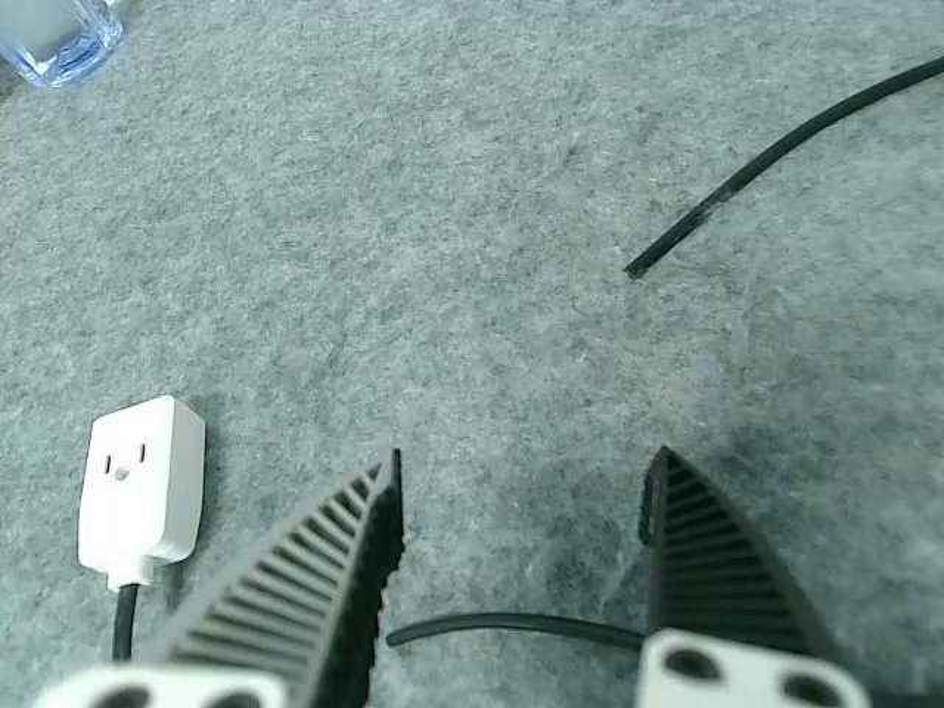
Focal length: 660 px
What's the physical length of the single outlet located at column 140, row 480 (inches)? 1.9
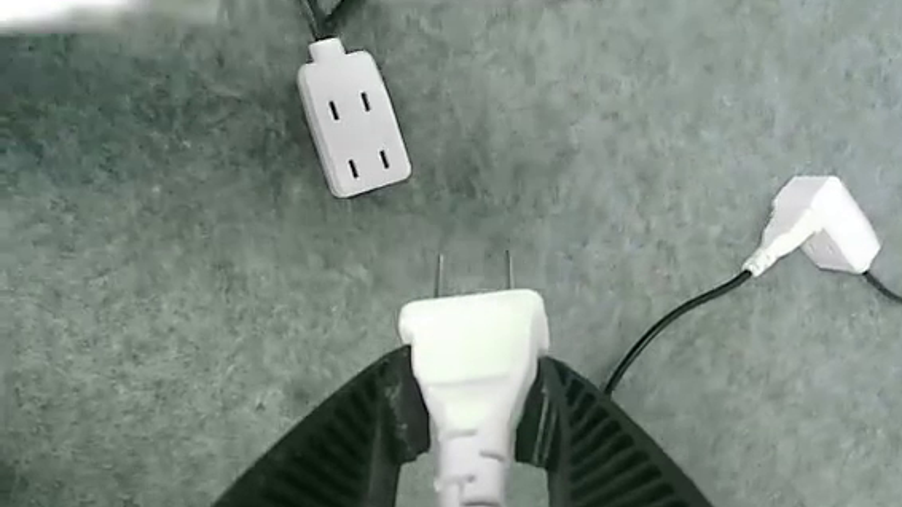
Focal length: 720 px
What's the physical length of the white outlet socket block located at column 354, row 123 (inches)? 2.2
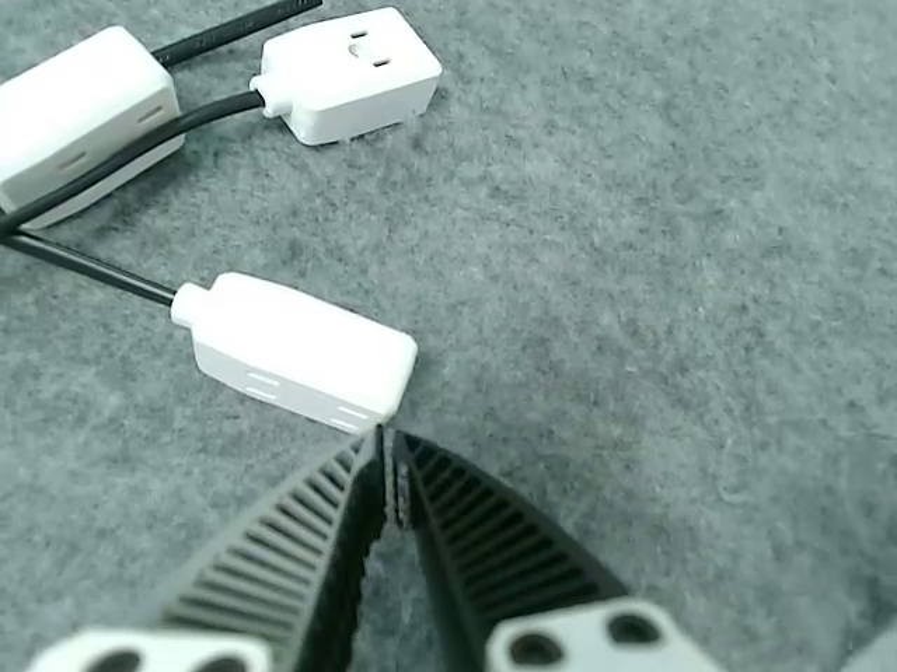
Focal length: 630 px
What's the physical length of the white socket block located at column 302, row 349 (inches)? 2.3
